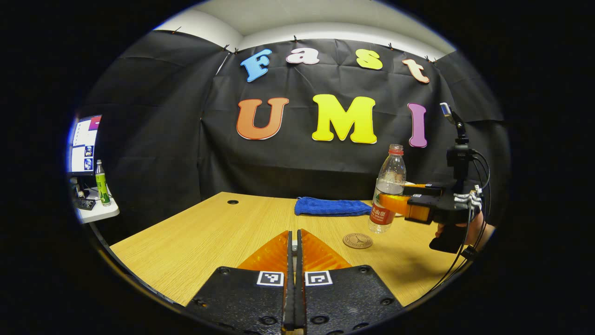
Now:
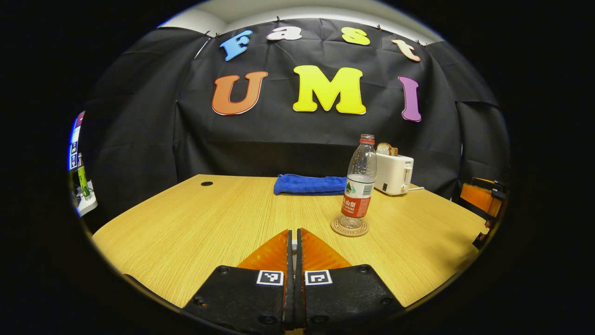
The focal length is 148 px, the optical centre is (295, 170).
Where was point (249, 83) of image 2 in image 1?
[271, 109]
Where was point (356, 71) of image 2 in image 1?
[369, 100]
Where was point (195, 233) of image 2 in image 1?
[233, 246]
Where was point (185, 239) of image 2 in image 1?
[225, 251]
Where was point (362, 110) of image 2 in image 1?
[374, 140]
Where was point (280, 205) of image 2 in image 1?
[300, 224]
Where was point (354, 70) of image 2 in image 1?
[368, 99]
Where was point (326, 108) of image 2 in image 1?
[341, 137]
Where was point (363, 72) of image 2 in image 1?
[376, 101]
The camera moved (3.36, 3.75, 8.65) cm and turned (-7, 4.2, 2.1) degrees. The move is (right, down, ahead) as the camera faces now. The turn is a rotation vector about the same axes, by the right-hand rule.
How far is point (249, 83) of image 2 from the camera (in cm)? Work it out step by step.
Same point in image 1: (271, 109)
Lens distortion: too large to triangulate
Estimated depth ≈ 61.6 cm
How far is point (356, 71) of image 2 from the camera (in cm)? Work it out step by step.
Same point in image 1: (369, 100)
Lens distortion: too large to triangulate
Estimated depth ≈ 53.5 cm
